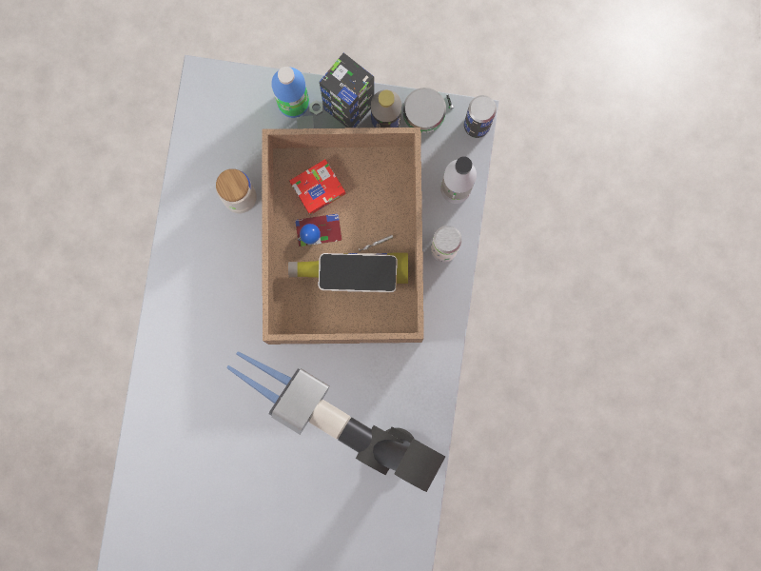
Judge whether the box near (347, 91) lies more than 10 feet away from the camera.
A) No
B) Yes
-> A)
What's the 3D distance the box near (347, 91) to point (317, 190)?
A) 3.2 feet
B) 1.3 feet
C) 2.0 feet
D) 0.8 feet
-> D)
Find the real distance, not the image one, between the bottle near (290, 91) and point (150, 206).
A) 3.8 feet
B) 1.1 feet
C) 2.1 feet
-> A)
Which sits in front relative to the camera, point (660, 495) or point (317, 190)?
A) point (317, 190)
B) point (660, 495)
-> A)
From the camera, how far is the bottle near (290, 91)?
A) 7.5 feet
B) 4.1 feet
C) 2.3 feet
D) 13.6 feet
-> A)
Distance from point (275, 319) to point (406, 424)?
A) 1.6 feet
B) 1.1 feet
-> B)
